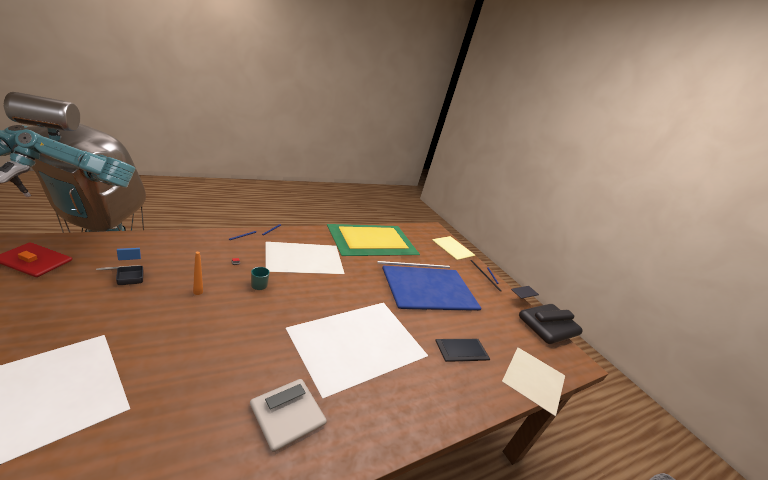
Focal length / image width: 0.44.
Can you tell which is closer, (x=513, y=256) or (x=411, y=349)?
(x=411, y=349)

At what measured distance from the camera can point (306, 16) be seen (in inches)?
141.12

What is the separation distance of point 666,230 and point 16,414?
3442 millimetres

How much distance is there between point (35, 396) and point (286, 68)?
3.577 meters

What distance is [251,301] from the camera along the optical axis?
1477 mm

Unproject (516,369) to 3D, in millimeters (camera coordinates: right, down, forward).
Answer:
(565, 552, 1515)

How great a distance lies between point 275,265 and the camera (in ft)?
5.631

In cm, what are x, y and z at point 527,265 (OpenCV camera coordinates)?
(144.0, 25.6, 356.8)

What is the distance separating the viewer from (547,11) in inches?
128.21

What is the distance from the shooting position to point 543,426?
1790 mm

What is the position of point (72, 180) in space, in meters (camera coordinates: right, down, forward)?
(-1.350, -0.258, 1.541)

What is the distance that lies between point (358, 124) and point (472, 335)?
3.496 m

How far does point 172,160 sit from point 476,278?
3.388 m

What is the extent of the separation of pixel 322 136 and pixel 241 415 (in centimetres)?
375.5

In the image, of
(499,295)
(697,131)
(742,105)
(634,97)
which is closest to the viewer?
(499,295)

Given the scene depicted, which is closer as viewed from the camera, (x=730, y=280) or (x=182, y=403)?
(x=182, y=403)

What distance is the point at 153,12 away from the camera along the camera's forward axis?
304.6 cm

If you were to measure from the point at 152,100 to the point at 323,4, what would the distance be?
1919mm

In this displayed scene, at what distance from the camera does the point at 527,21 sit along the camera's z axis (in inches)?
135.34

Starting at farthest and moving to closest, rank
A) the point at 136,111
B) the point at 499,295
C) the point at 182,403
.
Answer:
the point at 136,111
the point at 499,295
the point at 182,403

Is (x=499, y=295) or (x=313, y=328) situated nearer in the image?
(x=313, y=328)

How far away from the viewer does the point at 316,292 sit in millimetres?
1626

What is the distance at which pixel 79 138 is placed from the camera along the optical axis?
154.2cm
